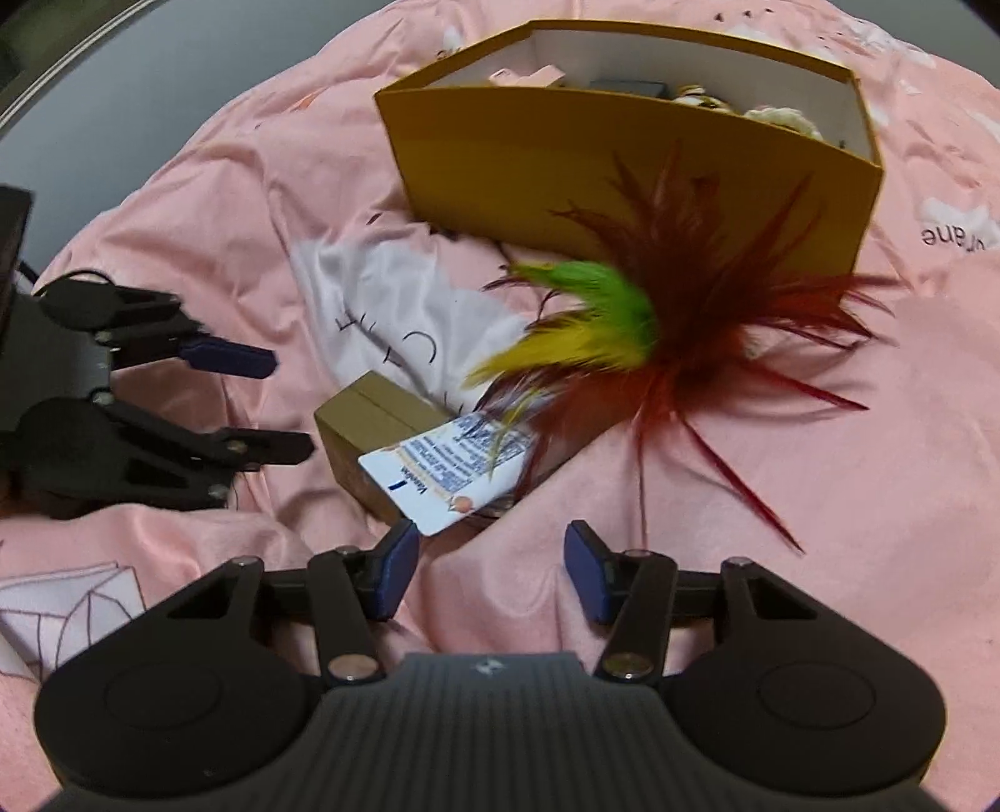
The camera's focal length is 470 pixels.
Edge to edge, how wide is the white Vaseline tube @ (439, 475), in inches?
Close to 2 inches.
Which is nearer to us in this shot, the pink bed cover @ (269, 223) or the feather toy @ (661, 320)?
It's the feather toy.
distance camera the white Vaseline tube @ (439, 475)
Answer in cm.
I'd estimate 18 centimetres.
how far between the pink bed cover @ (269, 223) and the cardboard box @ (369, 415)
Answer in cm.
About 18 centimetres apart.
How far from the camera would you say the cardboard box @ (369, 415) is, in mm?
Approximately 217 millimetres.
